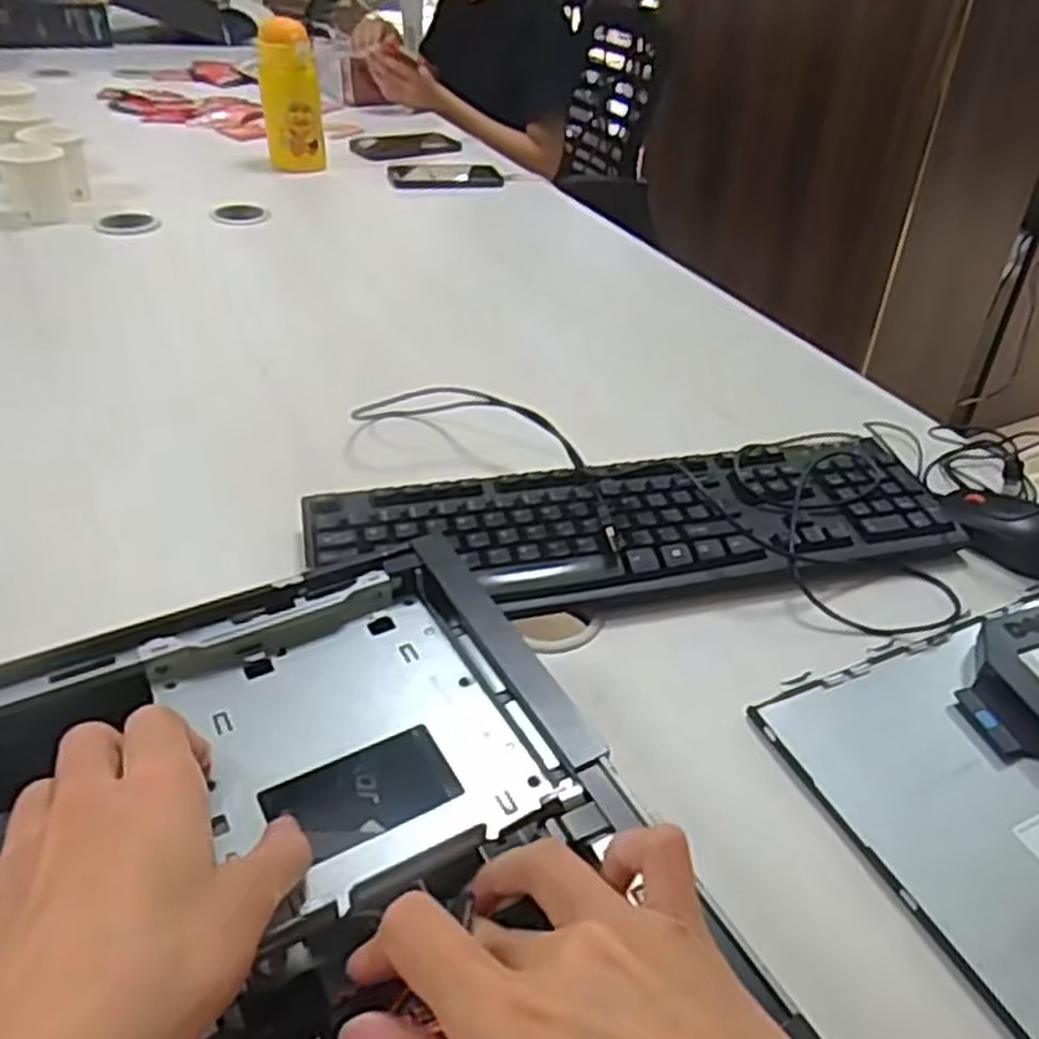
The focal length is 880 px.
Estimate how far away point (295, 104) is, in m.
1.153
